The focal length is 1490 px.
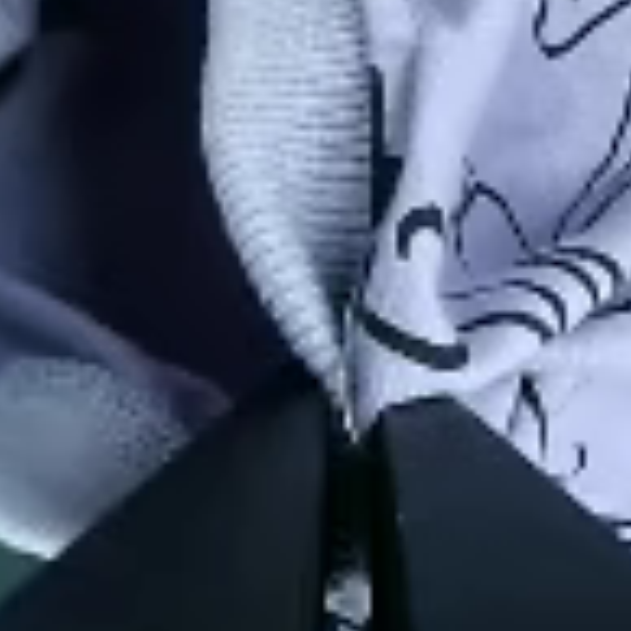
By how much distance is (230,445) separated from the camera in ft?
0.448

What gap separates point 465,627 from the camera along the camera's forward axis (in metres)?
0.110

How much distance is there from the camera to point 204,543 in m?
0.118

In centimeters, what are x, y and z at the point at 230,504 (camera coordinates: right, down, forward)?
(-0.7, 1.6, 12.5)

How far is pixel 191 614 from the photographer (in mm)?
106

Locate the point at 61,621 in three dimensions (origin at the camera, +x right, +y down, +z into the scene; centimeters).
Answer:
(-1.8, 2.1, 10.5)

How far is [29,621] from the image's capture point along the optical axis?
10.4cm

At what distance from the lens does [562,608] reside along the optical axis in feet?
0.366

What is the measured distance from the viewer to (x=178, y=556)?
0.115 m

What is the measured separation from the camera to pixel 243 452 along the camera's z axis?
135mm

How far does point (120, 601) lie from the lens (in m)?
0.108

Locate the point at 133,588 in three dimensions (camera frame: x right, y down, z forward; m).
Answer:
(-0.013, 0.020, 0.110)
